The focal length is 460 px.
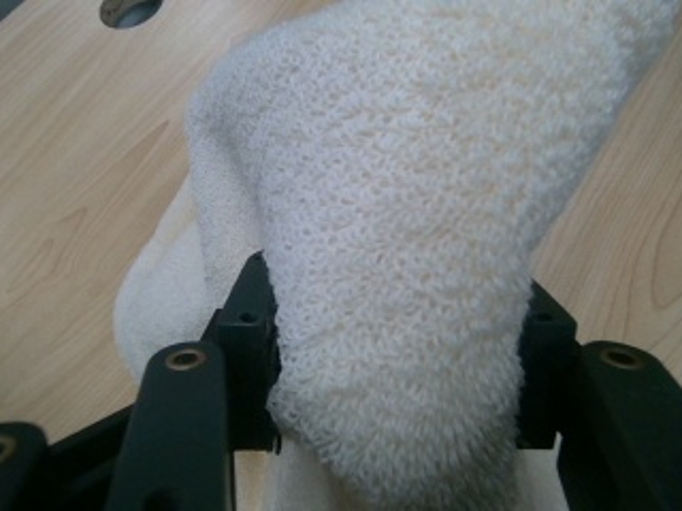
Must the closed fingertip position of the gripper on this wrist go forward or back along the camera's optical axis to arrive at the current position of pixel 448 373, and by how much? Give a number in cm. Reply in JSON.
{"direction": "back", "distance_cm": 4.0}

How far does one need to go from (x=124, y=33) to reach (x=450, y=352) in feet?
1.116

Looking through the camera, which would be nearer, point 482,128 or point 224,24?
point 482,128

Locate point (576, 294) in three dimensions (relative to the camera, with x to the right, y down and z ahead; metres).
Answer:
(0.108, 0.018, 0.214)

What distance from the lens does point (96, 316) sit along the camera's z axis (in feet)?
0.776

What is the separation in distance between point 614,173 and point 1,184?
0.350 metres

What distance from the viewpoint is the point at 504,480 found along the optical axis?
7.8 cm

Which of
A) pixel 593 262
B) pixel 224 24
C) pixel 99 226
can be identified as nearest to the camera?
pixel 593 262

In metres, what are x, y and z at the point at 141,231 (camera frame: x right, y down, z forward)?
(-0.111, -0.014, 0.253)

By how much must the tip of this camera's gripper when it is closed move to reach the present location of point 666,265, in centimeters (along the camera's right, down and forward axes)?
(14.2, -0.3, 10.1)

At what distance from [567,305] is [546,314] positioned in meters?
0.149

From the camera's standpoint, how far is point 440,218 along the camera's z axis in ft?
0.242

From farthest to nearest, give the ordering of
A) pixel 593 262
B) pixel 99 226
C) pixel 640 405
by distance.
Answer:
pixel 99 226, pixel 593 262, pixel 640 405

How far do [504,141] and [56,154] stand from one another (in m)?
0.294

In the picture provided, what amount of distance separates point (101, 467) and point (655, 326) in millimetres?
222

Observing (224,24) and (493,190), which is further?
(224,24)

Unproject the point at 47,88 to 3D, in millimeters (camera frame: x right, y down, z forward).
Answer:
(-198, -113, 304)

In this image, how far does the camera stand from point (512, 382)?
0.253ft

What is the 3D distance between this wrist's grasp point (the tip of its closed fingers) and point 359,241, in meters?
0.039

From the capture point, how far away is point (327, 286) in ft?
0.255

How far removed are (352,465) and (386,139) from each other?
0.053 meters

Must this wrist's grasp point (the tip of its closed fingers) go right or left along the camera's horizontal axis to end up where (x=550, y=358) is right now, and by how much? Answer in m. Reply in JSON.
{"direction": "right", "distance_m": 0.029}

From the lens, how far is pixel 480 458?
7.6cm

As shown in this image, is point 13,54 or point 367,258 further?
point 13,54

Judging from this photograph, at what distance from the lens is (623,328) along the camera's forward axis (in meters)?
0.206

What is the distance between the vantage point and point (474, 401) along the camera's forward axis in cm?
7.5

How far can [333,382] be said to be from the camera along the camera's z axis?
0.075 m
